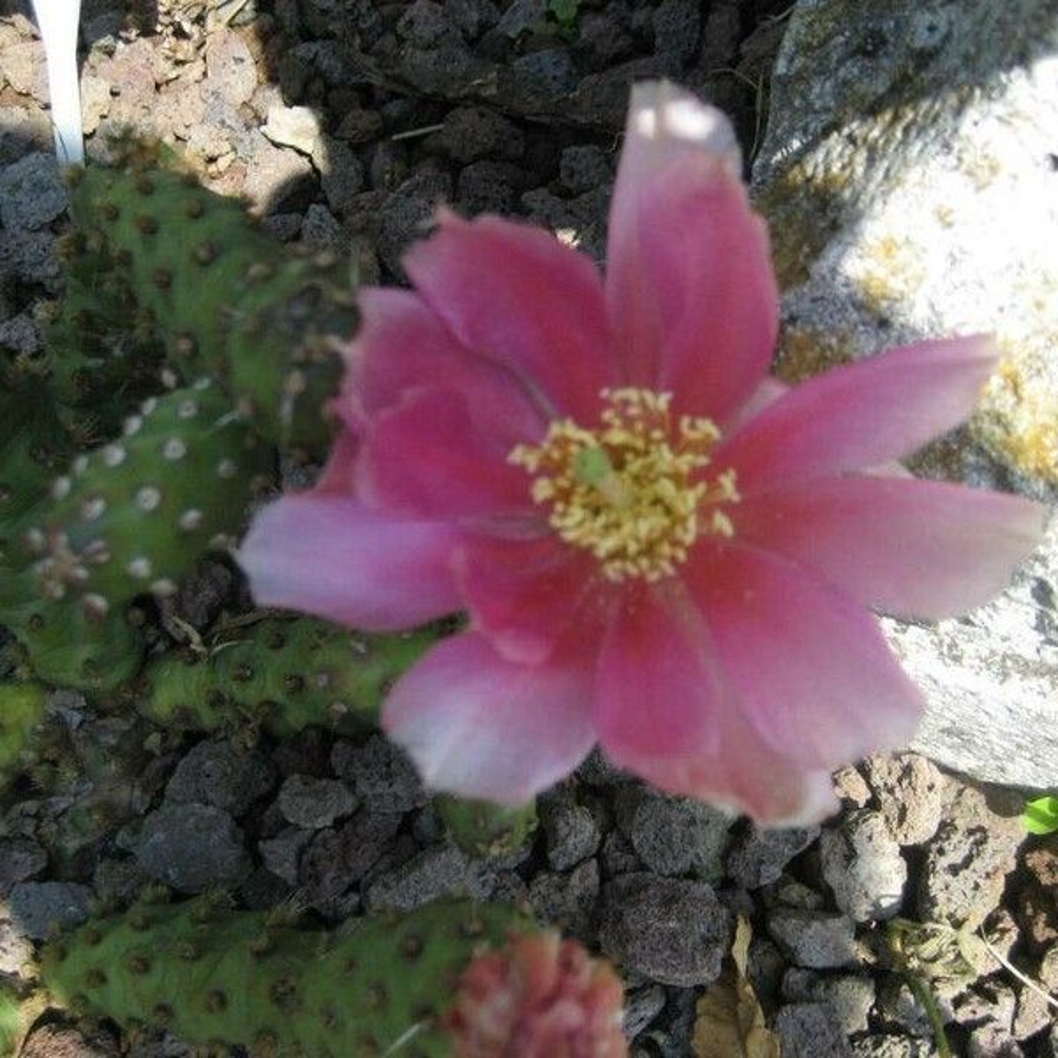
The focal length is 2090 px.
> Need the pink petal at (688,256)'s length. [centimetres] Leave out the unit.
3.4
> What width must the gripper clear to close on the flower center (centimetres)? Leave out the unit.
2.4
> Find the true width of the pink petal at (688,256). [centimetres] Leave out the unit.
1.6
> What would you say the width of the pink cactus flower at (637,499) is (centimetres)? Leave out the unit.
7.0
> Give the depth of the pink cactus flower at (637,499) relative to the camera. [centimetres] Leave out the unit.
21.8
> Tell me the distance from the viewpoint to the pink petal at (688,256). [centimetres] Leave out the unit.
20.9
